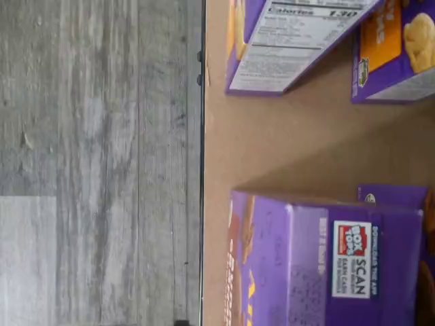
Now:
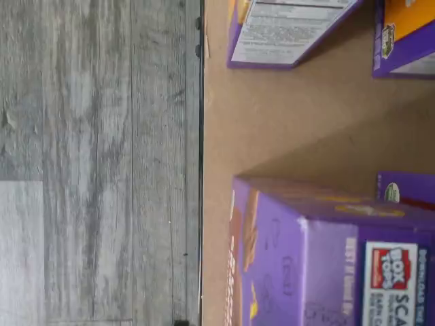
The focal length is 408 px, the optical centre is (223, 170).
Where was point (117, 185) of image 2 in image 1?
[124, 199]
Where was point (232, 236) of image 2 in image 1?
[231, 240]
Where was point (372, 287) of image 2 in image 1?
[339, 254]
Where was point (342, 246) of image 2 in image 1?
[317, 224]
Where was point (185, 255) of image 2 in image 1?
[186, 263]
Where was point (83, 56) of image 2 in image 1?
[96, 83]
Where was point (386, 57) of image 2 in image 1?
[362, 86]
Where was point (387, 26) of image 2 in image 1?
[362, 60]
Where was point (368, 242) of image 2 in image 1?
[335, 221]
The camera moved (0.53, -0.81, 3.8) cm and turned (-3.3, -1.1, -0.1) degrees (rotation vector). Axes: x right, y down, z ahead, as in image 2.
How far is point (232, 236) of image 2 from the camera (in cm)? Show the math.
Match in image 1: (231, 240)
Lens distortion: small
Without the rotation = (231, 240) rotated by (3.3, 1.1, 0.1) degrees = (239, 216)
Disparity in y = 216 - 236 = -20 px
Pixels from centre = 216 - 170 = 46 px
Depth = (focal length · move down - pixels from centre · move ahead) / disparity = (408 · (-0.81) - 46 · 3.8) / (-20) = (-330.48 - 174.8) / (-20) = -505.28 / (-20) = 25.3 cm
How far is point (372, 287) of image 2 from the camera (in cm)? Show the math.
Match in image 1: (339, 254)
Lens distortion: small
Without the rotation = (339, 254) rotated by (3.3, 1.1, 0.1) degrees = (346, 230)
Disparity in y = 230 - 287 = -57 px
Pixels from centre = 230 - 170 = 60 px
Depth = (focal length · move down - pixels from centre · move ahead) / disparity = (408 · (-0.81) - 60 · 3.8) / (-57) = (-330.48 - 228) / (-57) = -558.48 / (-57) = 9.8 cm
